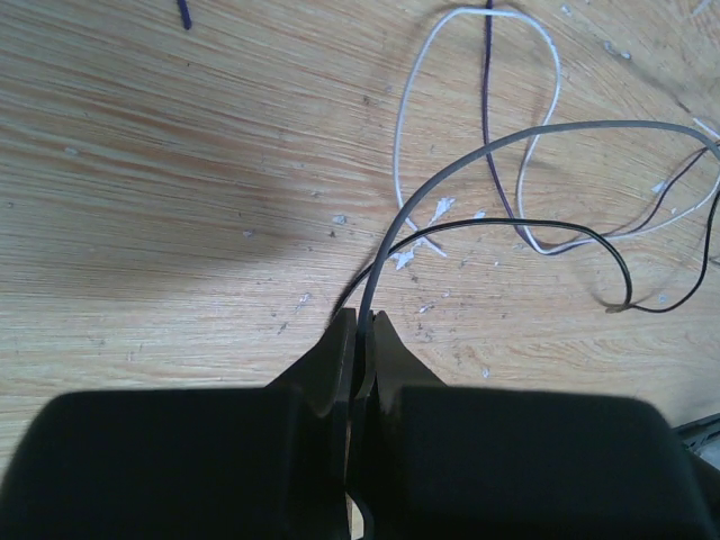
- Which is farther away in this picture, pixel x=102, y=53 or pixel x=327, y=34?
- Pixel x=327, y=34.
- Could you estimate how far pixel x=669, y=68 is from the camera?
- Approximately 23.8 centimeters.
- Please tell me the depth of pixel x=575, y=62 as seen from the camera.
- Approximately 20.1 centimeters.
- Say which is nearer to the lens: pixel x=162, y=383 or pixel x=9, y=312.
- Pixel x=9, y=312.
